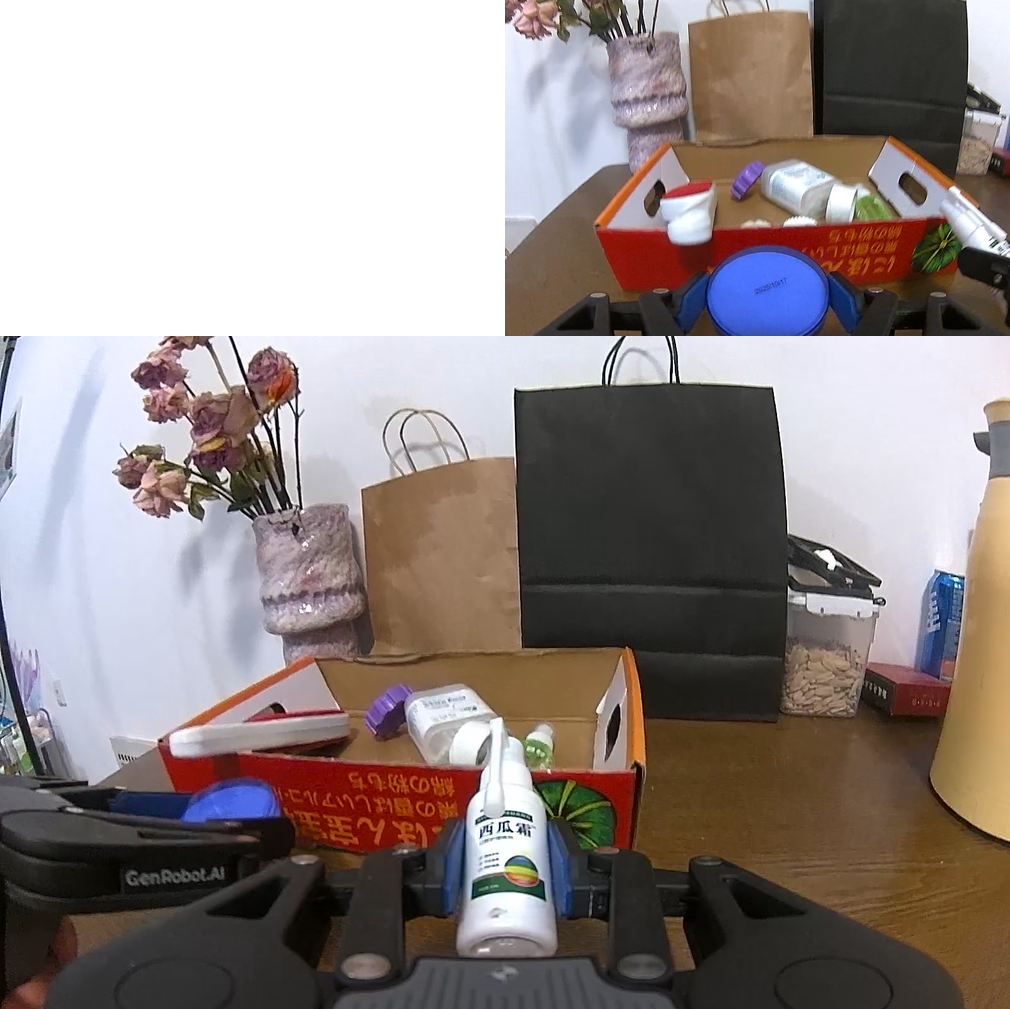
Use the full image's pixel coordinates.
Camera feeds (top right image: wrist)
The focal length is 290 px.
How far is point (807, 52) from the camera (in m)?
0.41
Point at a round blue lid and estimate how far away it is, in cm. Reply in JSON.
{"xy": [767, 298], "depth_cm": 13.9}
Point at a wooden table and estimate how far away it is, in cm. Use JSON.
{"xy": [558, 242], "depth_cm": 29.4}
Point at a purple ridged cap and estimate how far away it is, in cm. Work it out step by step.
Pixel: (746, 181)
Opposite edges: (733, 196), (759, 161)
Span in the image = sqrt((759 - 733)^2 + (196 - 161)^2) = 44 px
True span: about 5.4 cm
Depth = focal length * true span / span in the image = 290 * 5.4 / 44 = 35.6 cm
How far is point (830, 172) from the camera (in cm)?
41.9
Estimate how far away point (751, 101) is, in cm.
43.5
